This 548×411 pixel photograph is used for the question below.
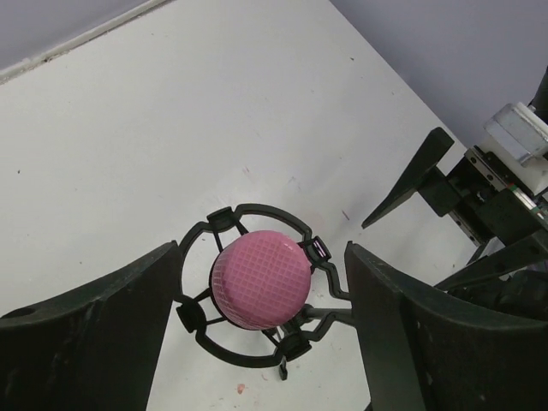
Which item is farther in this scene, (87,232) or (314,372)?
(314,372)

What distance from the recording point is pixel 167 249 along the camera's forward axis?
135mm

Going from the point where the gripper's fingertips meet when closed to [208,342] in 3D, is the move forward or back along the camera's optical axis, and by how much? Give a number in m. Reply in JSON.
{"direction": "forward", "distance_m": 0.045}

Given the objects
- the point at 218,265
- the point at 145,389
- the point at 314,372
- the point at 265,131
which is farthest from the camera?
the point at 265,131

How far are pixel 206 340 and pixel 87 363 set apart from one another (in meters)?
0.123

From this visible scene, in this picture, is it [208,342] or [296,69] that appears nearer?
[208,342]

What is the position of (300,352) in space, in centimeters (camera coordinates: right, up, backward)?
(1.4, -8.3, -19.4)

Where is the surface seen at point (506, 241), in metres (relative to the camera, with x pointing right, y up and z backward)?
(0.203, -0.028, -0.293)

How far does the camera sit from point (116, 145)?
495 millimetres

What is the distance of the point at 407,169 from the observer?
328 millimetres

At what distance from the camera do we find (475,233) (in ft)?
1.116

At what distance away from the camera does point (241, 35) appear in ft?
2.002

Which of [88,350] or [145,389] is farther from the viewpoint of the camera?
[145,389]

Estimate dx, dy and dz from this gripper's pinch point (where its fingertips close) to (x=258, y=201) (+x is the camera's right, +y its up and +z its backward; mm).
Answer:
(-22, 31, -384)

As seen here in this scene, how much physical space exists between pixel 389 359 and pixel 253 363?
0.382ft

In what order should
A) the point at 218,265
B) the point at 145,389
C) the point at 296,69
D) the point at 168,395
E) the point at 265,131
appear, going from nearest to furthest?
the point at 145,389
the point at 218,265
the point at 168,395
the point at 265,131
the point at 296,69

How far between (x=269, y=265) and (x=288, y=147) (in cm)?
46.0

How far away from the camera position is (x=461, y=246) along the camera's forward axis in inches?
24.30

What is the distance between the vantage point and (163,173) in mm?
504

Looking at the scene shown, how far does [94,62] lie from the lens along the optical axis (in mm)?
520

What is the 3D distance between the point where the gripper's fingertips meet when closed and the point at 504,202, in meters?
0.238

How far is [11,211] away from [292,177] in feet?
1.309

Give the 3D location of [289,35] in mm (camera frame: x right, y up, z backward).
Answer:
(26, 334, -640)

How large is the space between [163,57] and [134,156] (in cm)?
18.4

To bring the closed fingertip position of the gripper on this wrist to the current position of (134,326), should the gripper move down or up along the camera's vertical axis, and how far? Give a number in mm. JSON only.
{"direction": "down", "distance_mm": 18}

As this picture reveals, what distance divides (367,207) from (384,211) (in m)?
0.243

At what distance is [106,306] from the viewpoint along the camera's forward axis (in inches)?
3.38
